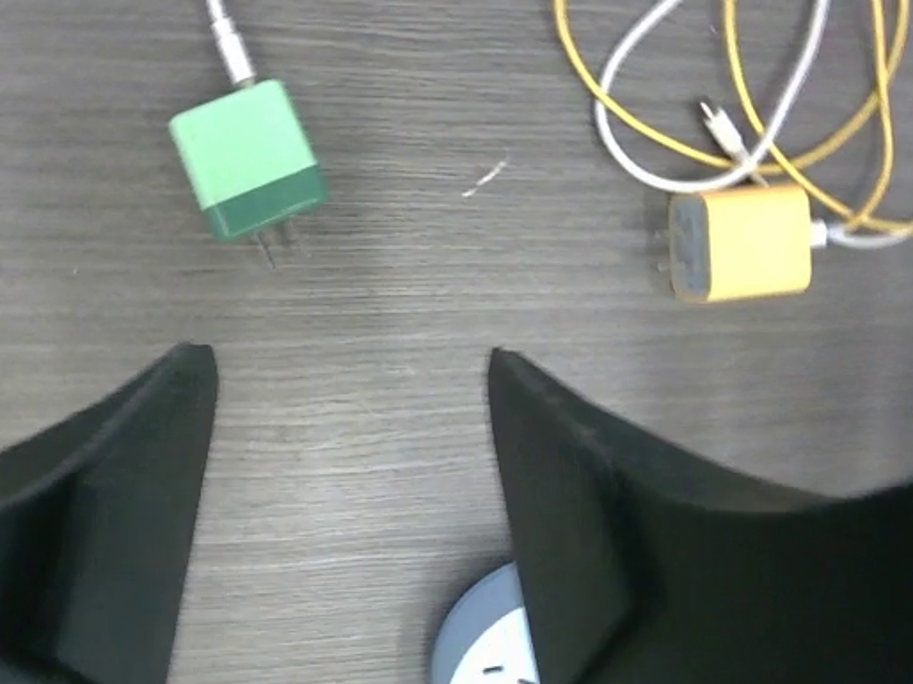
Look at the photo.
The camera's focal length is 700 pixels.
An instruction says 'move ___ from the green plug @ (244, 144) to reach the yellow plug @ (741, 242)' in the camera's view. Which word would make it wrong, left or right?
left
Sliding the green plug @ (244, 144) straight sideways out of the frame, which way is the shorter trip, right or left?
left
